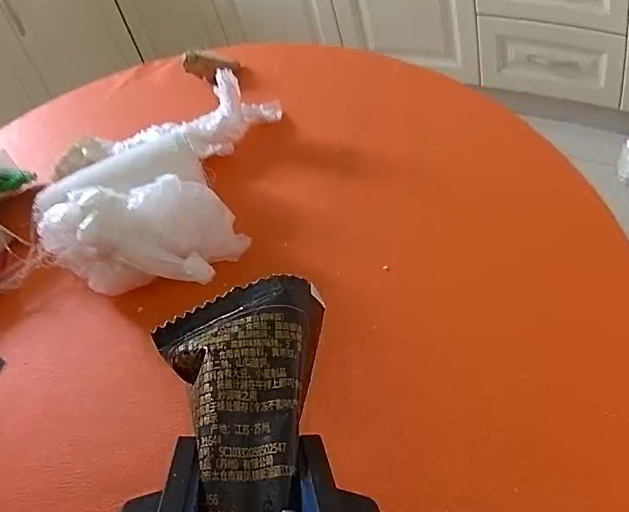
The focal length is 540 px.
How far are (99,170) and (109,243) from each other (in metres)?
0.061

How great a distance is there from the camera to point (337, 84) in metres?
0.332

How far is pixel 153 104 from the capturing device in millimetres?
372

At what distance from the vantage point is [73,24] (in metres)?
1.600

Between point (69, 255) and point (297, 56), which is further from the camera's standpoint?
point (297, 56)

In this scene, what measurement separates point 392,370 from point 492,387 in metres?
0.037

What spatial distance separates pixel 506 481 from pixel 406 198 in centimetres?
13.6

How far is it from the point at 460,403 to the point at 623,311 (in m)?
0.077

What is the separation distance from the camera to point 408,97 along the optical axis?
307mm

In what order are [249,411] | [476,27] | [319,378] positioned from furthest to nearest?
[476,27], [319,378], [249,411]

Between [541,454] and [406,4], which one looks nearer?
[541,454]

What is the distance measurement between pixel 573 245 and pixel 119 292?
0.664ft

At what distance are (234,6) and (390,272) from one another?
161.0 centimetres

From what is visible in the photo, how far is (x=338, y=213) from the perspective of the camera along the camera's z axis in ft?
0.815

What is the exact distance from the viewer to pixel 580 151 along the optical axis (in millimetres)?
1315

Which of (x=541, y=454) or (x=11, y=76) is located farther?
(x=11, y=76)

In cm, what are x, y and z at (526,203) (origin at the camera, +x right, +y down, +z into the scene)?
(9.7, -2.5, 23.1)

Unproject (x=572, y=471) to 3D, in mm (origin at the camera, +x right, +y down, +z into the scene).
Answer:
(85, 65, 148)

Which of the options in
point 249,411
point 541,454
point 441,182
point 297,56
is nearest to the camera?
point 249,411

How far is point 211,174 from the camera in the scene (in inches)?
11.41

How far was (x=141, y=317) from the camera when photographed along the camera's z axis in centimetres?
22.8

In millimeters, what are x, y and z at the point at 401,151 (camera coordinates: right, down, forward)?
(45, -54, 272)

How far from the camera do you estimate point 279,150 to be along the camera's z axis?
29.3 centimetres
